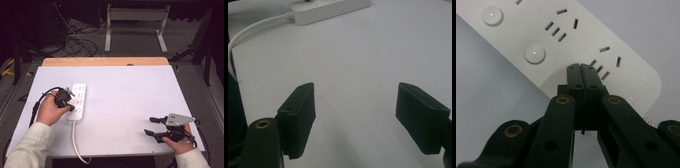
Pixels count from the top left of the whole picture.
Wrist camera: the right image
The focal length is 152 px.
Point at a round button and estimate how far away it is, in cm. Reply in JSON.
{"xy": [534, 54], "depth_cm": 10.8}
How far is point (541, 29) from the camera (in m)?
0.11
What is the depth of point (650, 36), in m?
0.14
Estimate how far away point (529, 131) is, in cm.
6.1
